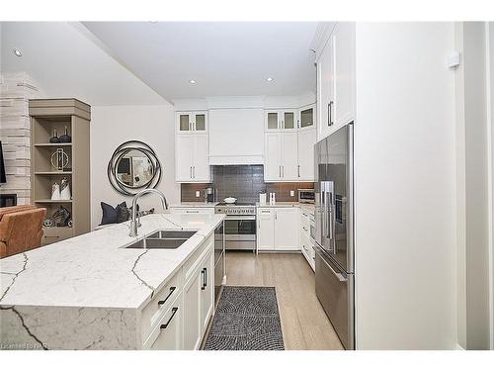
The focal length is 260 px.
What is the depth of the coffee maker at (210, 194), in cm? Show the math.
Opposite edges: (211, 186), (211, 203)
Real span: about 30.8 cm
Span in the image = 203 - 186 = 17 px
Depth = focal length * real span / span in the image = 260 * 30.8 / 17 = 471.1 cm
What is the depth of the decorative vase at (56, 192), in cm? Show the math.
Opposite edges: (55, 182), (55, 200)
Real span: about 33.0 cm
Span in the image = 200 - 182 = 18 px
Depth = focal length * real span / span in the image = 260 * 33.0 / 18 = 476.7 cm
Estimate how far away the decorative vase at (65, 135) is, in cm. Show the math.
Opposite edges: (65, 126), (65, 143)
Real span: about 31.7 cm
Span in the image = 143 - 126 = 17 px
Depth = focal length * real span / span in the image = 260 * 31.7 / 17 = 484.8 cm
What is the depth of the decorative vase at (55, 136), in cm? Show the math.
Opposite edges: (54, 128), (54, 143)
Real span: about 28.2 cm
Span in the image = 143 - 128 = 15 px
Depth = focal length * real span / span in the image = 260 * 28.2 / 15 = 488.8 cm
